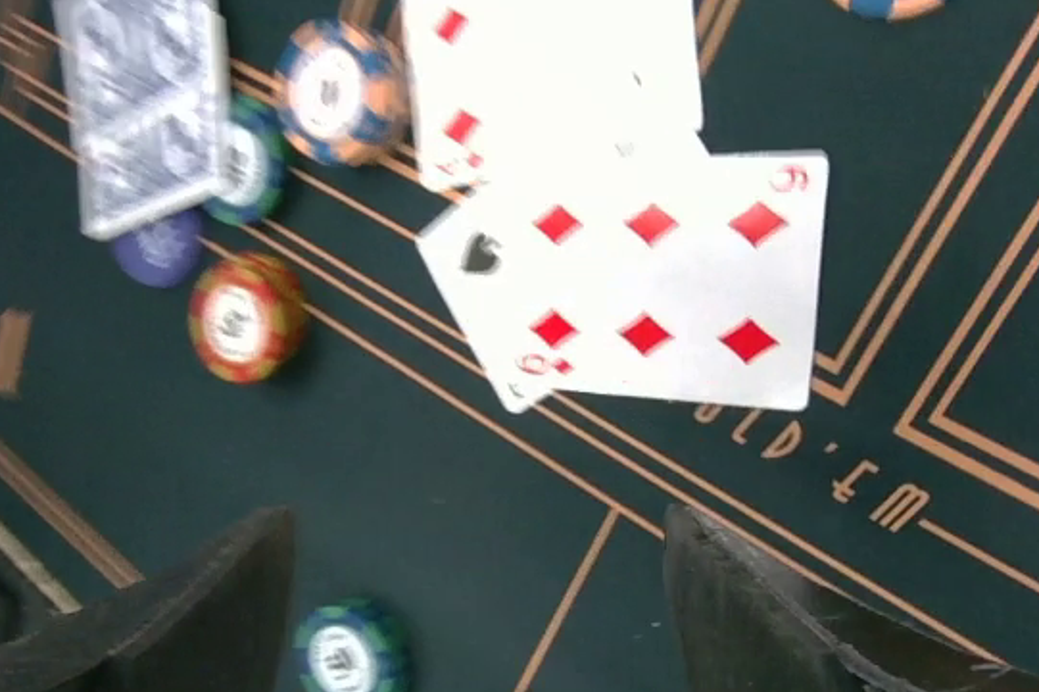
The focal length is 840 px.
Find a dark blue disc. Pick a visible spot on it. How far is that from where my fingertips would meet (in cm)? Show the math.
Where the fingertips would meet: at (473, 570), depth: about 14.8 cm
Dark blue disc: at (154, 252), depth: about 32.0 cm
Forward = object depth - fingertip depth = 32.0 - 14.8 = 17.2 cm
Right of the fingertips: about -12.5 cm
Down from the fingertips: about -9.2 cm
Total distance = sqrt(forward^2 + right^2 + down^2) = sqrt(17.2^2 + (-12.5)^2 + (-9.2)^2) = 23.2 cm
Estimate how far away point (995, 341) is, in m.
0.188
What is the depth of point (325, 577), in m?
0.301
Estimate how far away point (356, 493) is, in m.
0.289
